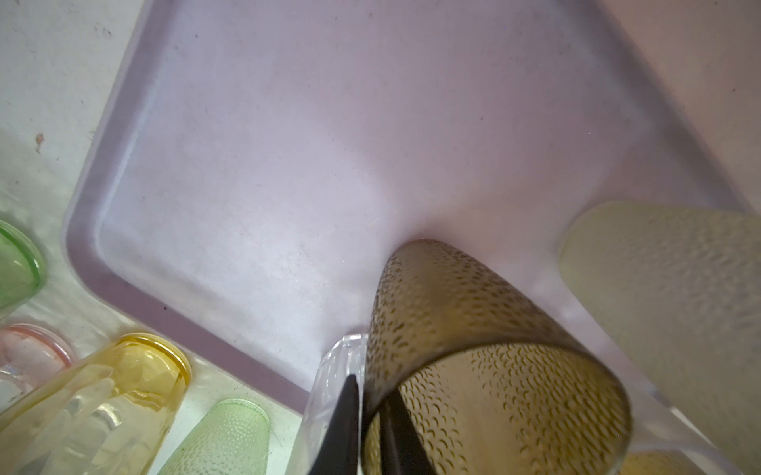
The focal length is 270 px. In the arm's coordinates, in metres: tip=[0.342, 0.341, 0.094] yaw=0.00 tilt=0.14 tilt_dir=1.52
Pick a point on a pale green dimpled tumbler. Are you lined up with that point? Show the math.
Pale green dimpled tumbler: at (226, 446)
Spot straight below the gripper: (369, 389)
Offset right in the picture ≈ -0.093 m
Offset up in the picture ≈ -0.099 m
Picture right, in the arm's axes = (cos(yaw), sin(yaw)) = (cos(0.00), sin(0.00)) = (1.000, 0.000)
Picture up, in the arm's axes = (-sin(yaw), cos(yaw)) = (0.000, 1.000)
Move = offset right × picture right + offset up × picture up = -0.093 × (1.000, 0.000) + (-0.099) × (0.000, 1.000) = (-0.093, -0.099) m
Goal = tip + move = (0.342, 0.341) + (-0.093, -0.099) = (0.249, 0.242) m
Length of the move = √((-0.093)² + (-0.099)²) = 0.136 m
Lined up (within 0.02 m)? 0.136 ≥ 0.02, so no
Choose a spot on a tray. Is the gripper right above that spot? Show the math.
Tray: at (307, 134)
Spot straight below the gripper: (369, 389)
Offset right in the picture ≈ -0.032 m
Offset up in the picture ≈ 0.081 m
Picture right, in the arm's axes = (cos(yaw), sin(yaw)) = (cos(0.00), sin(0.00)) = (1.000, 0.000)
Picture up, in the arm's axes = (-sin(yaw), cos(yaw)) = (0.000, 1.000)
Move = offset right × picture right + offset up × picture up = -0.032 × (1.000, 0.000) + 0.081 × (0.000, 1.000) = (-0.032, 0.081) m
Goal = tip + move = (0.342, 0.341) + (-0.032, 0.081) = (0.310, 0.422) m
Length of the move = √((-0.032)² + 0.081²) = 0.087 m
Lined up (within 0.02 m)? 0.087 ≥ 0.02, so no
